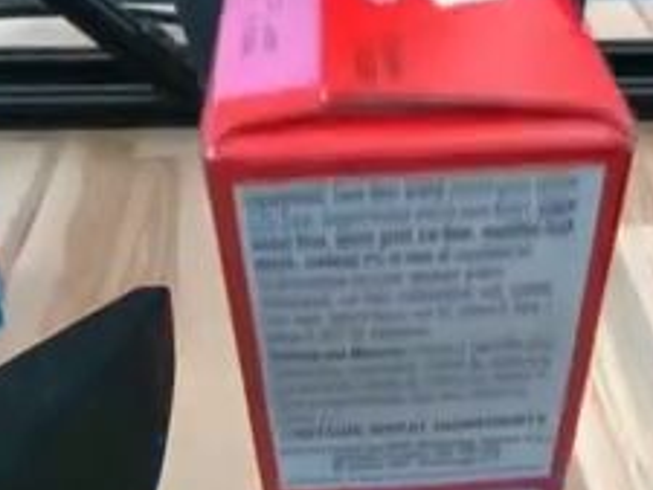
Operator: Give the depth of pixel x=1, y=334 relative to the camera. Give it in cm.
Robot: 44.5
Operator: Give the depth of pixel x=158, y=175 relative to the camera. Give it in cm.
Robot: 54.7
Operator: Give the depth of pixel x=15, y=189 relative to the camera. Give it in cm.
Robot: 53.8
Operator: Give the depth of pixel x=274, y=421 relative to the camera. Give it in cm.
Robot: 11.1
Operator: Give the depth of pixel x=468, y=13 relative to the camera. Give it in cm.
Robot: 9.6
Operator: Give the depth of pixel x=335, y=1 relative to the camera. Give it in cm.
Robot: 9.9
